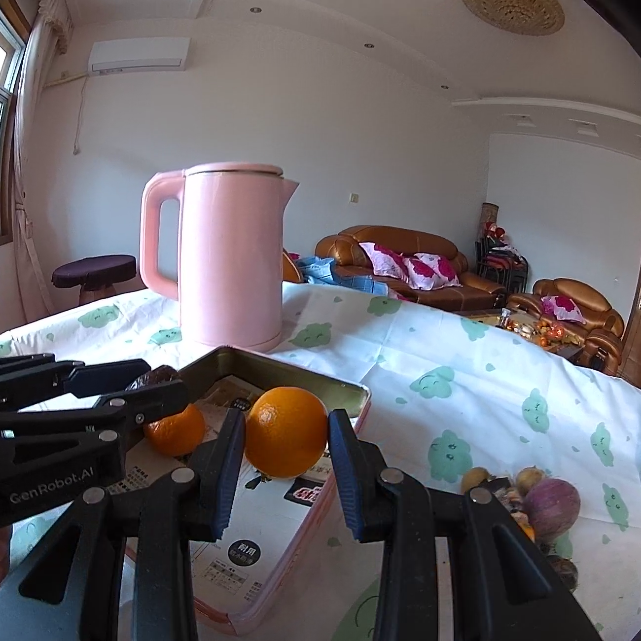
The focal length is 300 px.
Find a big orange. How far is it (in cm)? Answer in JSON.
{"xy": [286, 432], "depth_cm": 11.4}
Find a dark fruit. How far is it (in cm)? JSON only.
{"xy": [155, 377], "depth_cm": 15.5}
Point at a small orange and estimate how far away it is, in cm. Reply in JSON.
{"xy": [177, 429], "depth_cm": 19.5}
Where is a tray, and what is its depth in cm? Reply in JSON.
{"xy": [301, 375], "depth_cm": 26.4}
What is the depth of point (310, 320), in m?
0.435
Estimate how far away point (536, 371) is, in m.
0.285
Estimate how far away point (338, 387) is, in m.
0.249
